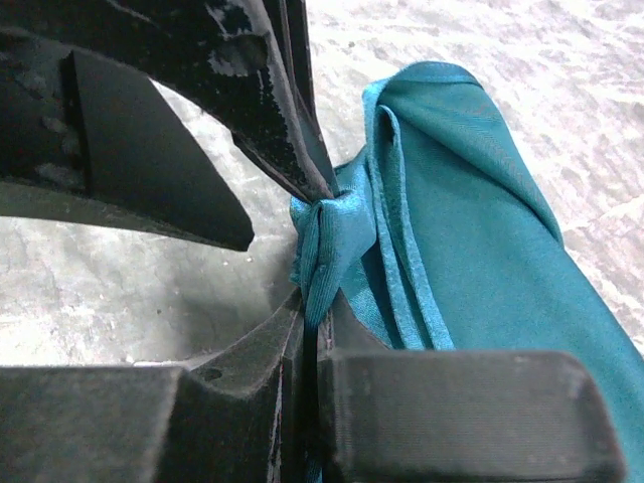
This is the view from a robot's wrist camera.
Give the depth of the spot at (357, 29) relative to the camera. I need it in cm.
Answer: 24.3 cm
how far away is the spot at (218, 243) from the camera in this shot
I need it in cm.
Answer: 12.5 cm
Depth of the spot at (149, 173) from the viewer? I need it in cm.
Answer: 10.5 cm
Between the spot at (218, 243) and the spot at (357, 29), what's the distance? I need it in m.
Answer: 0.175 m
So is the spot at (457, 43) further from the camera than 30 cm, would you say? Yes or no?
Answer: no
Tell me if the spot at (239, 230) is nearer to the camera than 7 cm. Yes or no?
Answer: no
